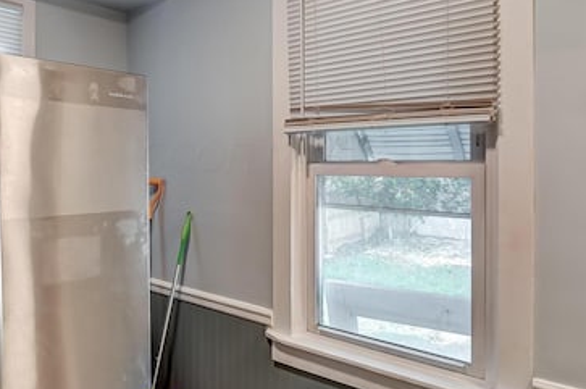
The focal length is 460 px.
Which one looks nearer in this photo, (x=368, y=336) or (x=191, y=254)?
(x=368, y=336)

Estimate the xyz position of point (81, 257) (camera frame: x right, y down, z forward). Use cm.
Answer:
(-64, 19, 136)

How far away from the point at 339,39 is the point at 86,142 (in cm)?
96

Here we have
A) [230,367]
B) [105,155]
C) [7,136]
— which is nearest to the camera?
[7,136]

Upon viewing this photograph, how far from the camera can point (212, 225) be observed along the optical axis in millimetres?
2131

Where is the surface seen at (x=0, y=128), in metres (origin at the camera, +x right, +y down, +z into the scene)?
(-0.78, -0.18, 1.15)

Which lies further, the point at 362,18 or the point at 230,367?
the point at 230,367

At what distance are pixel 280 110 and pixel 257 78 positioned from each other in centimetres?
20

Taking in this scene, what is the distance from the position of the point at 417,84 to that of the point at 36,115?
1.17 m

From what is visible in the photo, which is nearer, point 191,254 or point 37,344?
point 37,344

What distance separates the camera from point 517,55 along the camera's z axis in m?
1.36

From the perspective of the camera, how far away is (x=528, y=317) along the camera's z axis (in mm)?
1405

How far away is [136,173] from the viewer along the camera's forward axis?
4.89 feet

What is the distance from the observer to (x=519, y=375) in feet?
4.71

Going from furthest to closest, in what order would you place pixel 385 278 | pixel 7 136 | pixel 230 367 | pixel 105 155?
pixel 230 367
pixel 385 278
pixel 105 155
pixel 7 136

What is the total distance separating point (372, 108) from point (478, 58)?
1.21 ft

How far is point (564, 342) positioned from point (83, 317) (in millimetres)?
1355

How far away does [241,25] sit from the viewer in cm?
196

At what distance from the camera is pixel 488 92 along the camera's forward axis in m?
1.42

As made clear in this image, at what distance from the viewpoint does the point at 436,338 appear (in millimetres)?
1662

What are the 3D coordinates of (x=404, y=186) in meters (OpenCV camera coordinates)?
(0.38, -0.03, 1.69)

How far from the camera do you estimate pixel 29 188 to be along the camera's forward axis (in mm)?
1219

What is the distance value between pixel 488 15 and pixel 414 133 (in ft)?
1.40
